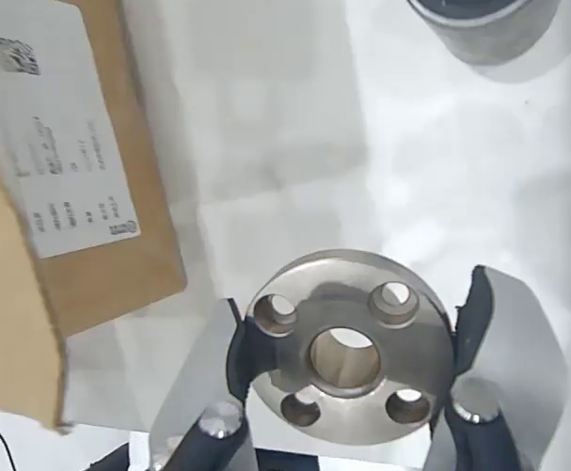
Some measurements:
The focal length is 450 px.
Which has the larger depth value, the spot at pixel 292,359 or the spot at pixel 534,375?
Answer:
The spot at pixel 292,359
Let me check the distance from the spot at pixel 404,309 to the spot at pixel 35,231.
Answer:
198 millimeters
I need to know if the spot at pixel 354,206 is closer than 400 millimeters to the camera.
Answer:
Yes
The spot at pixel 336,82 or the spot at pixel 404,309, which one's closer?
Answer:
The spot at pixel 404,309
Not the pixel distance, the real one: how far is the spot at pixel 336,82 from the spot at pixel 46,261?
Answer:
173 millimeters
